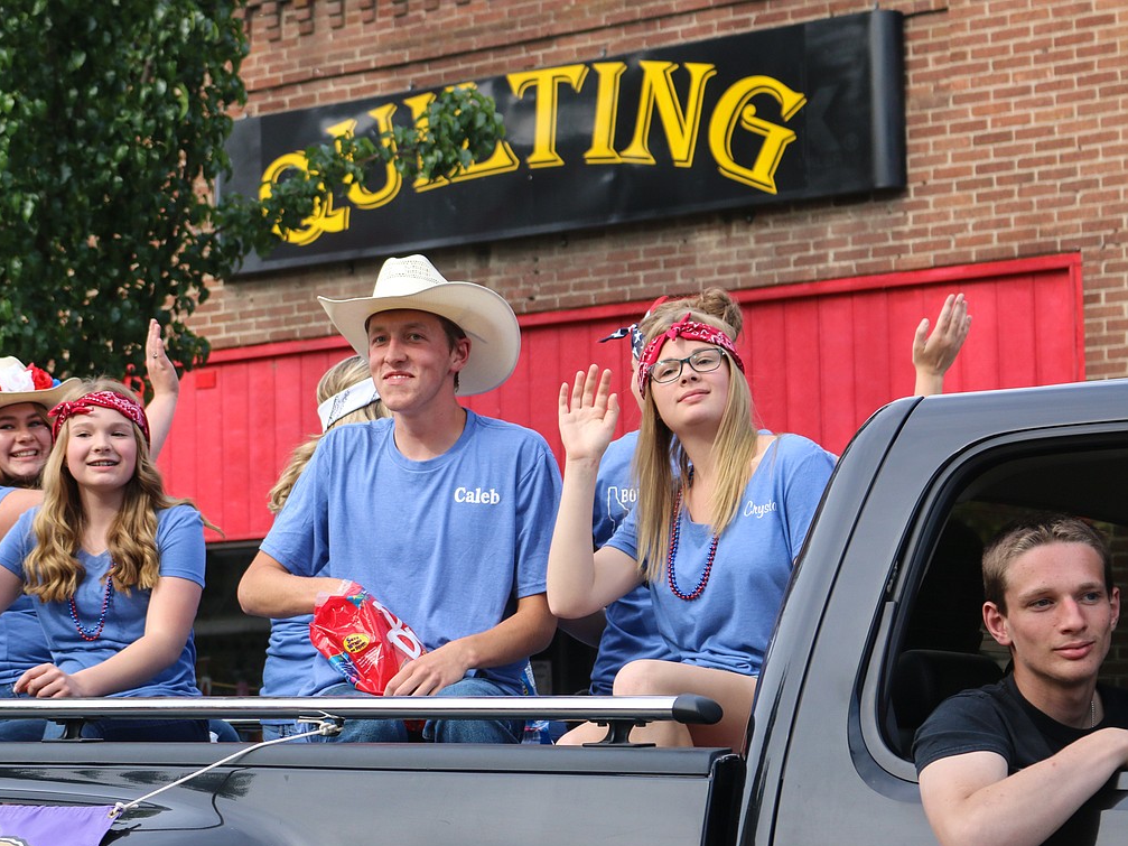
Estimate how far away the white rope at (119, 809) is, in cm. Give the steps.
Opposite edges: (112, 808), (339, 720)
Real span ≈ 38.3 cm
Apparent span = sqrt((339 - 112)^2 + (808 - 720)^2) = 243 px
Focal length ≈ 2970 px
Depth = focal length * real span / apparent span = 2970 * 38.3 / 243 = 468.1 cm
